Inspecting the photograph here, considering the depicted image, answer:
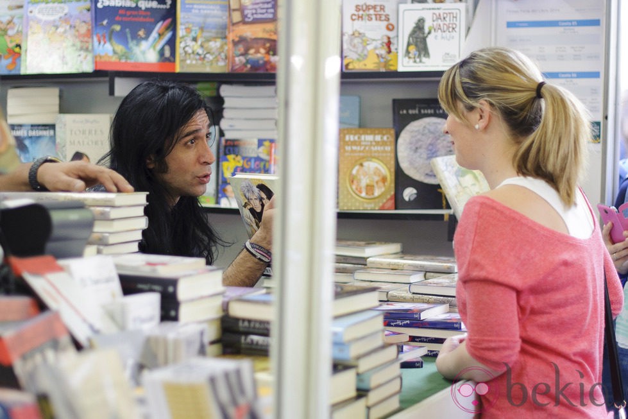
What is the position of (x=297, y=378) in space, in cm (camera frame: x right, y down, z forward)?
(-2, 20, 82)

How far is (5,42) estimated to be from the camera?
334 centimetres

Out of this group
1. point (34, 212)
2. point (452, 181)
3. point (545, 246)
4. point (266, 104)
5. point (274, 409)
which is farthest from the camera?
point (266, 104)

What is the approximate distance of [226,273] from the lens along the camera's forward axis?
223cm

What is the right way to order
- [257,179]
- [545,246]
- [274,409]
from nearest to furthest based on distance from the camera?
[274,409] → [545,246] → [257,179]

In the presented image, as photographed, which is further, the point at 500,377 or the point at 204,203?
the point at 204,203

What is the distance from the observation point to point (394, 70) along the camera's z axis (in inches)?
111

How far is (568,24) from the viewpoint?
113 inches

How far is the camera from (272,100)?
3.06 metres

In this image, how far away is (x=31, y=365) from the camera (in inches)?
30.7

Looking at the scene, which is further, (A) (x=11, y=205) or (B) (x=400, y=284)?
(B) (x=400, y=284)

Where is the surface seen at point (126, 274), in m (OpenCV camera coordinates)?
(-0.30, 0.10, 1.12)

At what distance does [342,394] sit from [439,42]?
2.01 metres

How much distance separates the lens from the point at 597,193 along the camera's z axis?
284 cm

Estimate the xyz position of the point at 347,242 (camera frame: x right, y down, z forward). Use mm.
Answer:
(130, 130, 2736)

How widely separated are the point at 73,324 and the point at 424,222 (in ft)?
7.54

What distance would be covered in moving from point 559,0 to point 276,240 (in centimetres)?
246

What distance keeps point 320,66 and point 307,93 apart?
0.12ft

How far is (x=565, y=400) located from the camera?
4.77ft

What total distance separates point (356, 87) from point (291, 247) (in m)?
2.41

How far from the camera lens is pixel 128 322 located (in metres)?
0.99

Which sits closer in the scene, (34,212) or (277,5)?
(34,212)

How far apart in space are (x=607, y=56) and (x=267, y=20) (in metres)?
1.39
